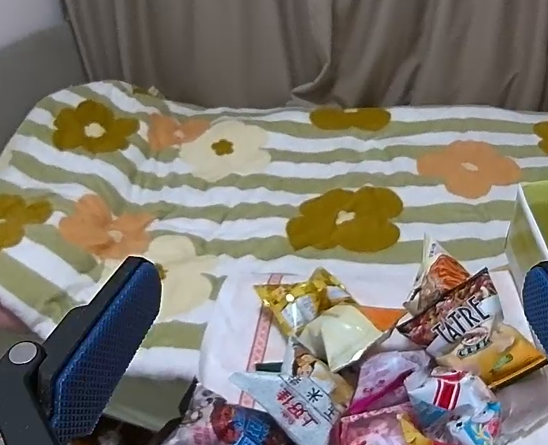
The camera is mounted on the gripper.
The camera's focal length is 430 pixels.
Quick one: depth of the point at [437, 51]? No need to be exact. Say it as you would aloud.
one hundred thirty-seven centimetres
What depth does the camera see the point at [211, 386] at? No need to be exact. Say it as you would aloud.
forty-eight centimetres
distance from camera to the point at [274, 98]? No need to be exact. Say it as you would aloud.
one hundred sixty-six centimetres
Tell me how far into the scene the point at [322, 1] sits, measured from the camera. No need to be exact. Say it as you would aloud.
one hundred twenty-six centimetres
